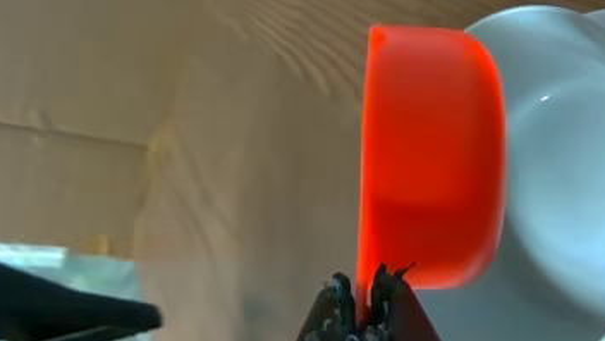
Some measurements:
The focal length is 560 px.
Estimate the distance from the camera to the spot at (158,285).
0.811 m
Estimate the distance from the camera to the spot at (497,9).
0.301 m
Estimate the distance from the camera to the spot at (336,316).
0.086 m
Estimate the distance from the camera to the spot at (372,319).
0.083 m
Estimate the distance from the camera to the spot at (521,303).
0.208 m
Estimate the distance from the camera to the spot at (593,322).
0.184 m
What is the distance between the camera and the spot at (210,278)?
0.637 m
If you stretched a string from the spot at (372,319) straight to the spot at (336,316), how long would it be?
0.006 m
